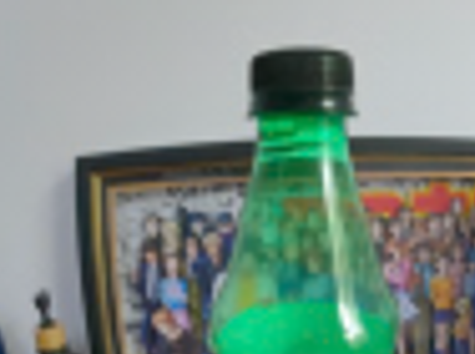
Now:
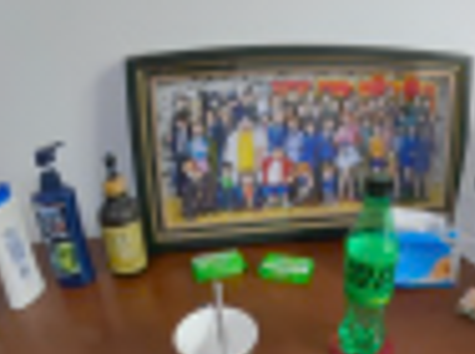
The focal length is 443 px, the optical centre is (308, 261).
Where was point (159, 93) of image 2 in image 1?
[121, 211]
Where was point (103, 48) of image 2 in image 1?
[63, 147]
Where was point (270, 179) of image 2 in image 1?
hidden
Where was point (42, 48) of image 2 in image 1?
out of view
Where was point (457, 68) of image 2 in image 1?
out of view
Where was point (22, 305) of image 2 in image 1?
out of view
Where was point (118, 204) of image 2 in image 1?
out of view
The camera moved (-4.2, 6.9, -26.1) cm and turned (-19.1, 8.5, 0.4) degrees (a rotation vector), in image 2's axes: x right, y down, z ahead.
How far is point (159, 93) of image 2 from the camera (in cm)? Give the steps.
Match in image 1: (121, 211)
Lens distortion: too large to triangulate
Depth by eye: about 67.0 cm
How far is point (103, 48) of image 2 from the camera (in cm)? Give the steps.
Match in image 1: (63, 147)
Lens distortion: too large to triangulate
Depth by eye: about 64.5 cm
